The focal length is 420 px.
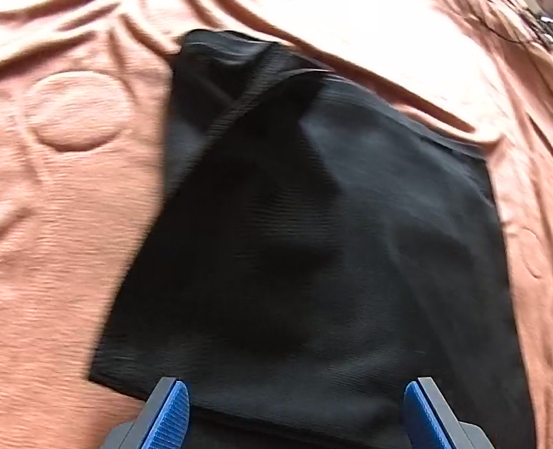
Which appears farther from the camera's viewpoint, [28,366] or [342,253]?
[342,253]

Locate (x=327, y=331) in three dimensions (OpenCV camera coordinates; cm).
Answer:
(2.3, 4.8, 18.2)

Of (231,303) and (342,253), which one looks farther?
(342,253)

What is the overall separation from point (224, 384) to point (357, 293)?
0.266ft

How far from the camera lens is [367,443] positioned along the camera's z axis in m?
0.16

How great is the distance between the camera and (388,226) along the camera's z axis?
22.9 centimetres

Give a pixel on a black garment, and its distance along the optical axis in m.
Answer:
(317, 271), 0.192 m

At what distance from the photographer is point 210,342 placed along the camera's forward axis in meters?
0.16

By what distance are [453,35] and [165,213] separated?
0.46 meters

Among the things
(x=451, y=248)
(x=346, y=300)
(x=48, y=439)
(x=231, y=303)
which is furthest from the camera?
(x=451, y=248)

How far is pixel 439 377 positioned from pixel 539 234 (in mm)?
241

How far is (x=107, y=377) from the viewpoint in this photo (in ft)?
0.46

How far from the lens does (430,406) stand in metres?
0.09

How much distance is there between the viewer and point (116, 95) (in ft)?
0.63

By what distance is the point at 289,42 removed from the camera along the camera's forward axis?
0.868 ft

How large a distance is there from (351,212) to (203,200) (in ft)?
0.27

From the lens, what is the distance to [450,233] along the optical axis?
0.26m

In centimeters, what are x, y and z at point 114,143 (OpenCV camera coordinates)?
(-7.6, -4.0, 18.4)
